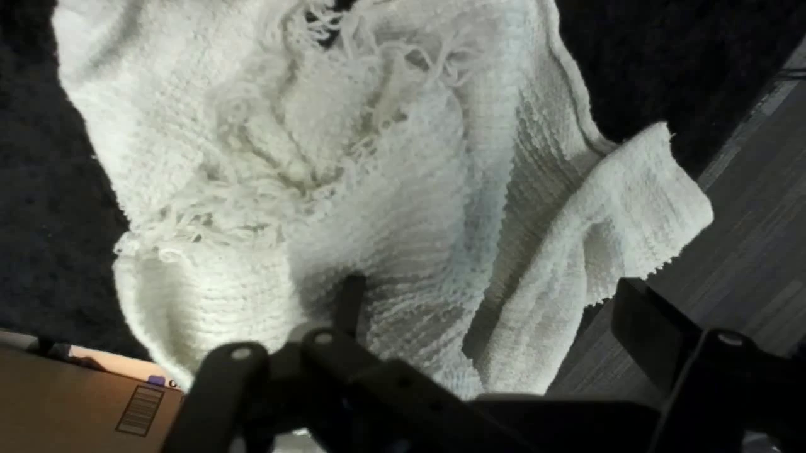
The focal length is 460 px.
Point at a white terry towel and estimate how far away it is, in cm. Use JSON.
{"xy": [398, 158], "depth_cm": 15.1}
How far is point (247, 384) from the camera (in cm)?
9.7
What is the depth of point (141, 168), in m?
0.170
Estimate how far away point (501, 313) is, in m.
0.213
